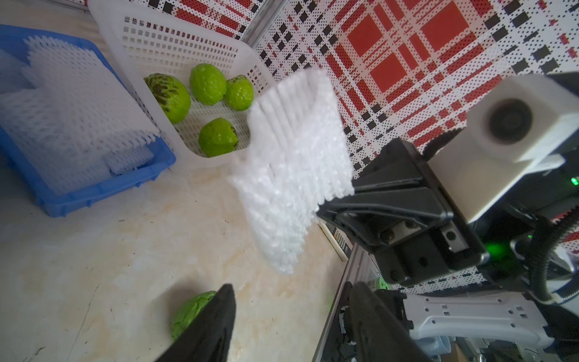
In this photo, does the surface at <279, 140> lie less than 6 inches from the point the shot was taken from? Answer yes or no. Yes
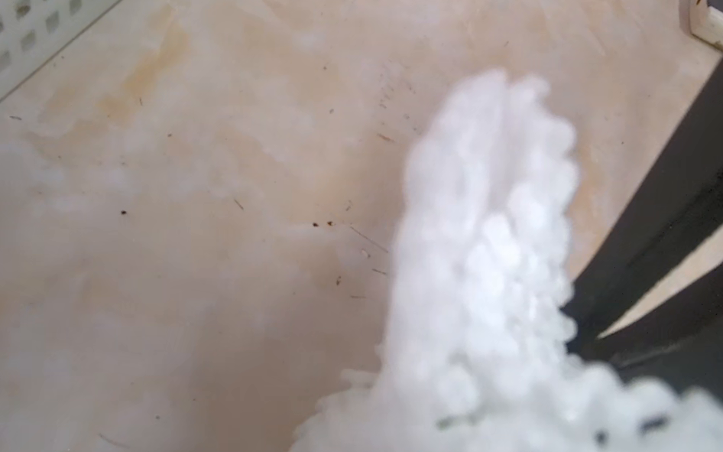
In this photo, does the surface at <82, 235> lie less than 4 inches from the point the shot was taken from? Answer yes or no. No
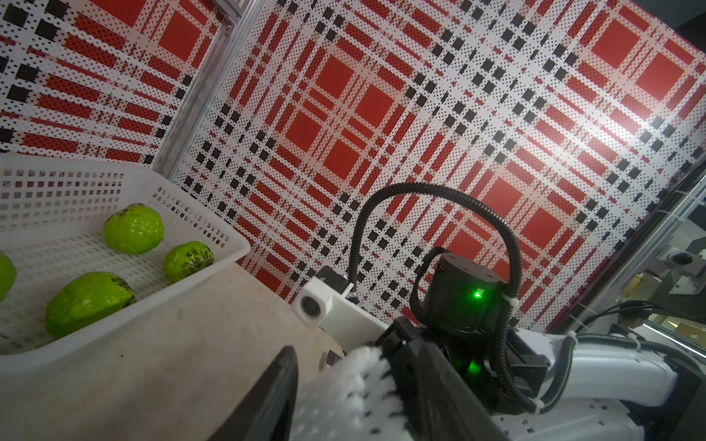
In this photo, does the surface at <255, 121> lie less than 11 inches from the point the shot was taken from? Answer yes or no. No
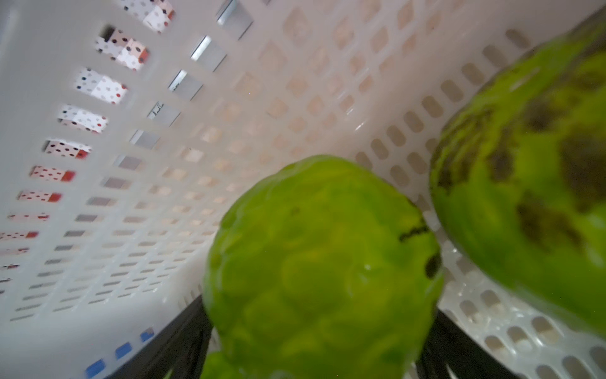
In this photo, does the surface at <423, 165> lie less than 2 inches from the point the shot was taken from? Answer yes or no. No
